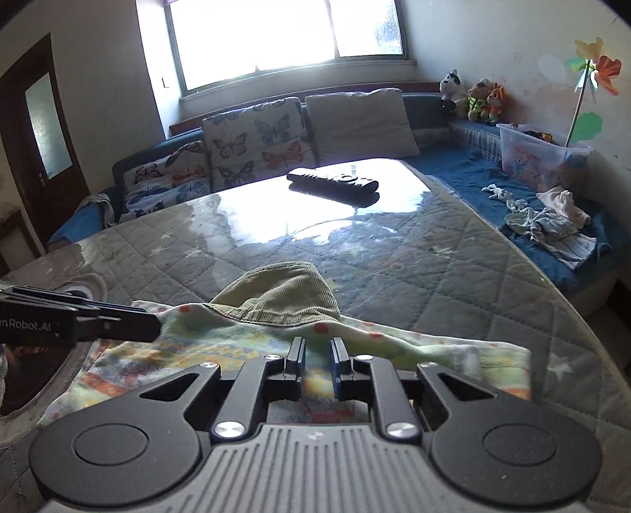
Need depth of the plastic bin located at (540,158) from the camera. Measure in cm. Number only.

88.1

am i right that the spot at (73,321) is further from camera than the spot at (402,410)

Yes

Kindly provide the distance between the plastic bin located at (540,158) and the spot at (226,215). Measure in cm. Number only.

122.8

Find the depth of the spot at (544,251). Measure in cm. Number only.

69.2

Pick the nearer of the spot at (226,215) and the spot at (444,43).

spot at (226,215)

Which is closest to the camera between the spot at (288,117) and the spot at (394,278)?

spot at (394,278)

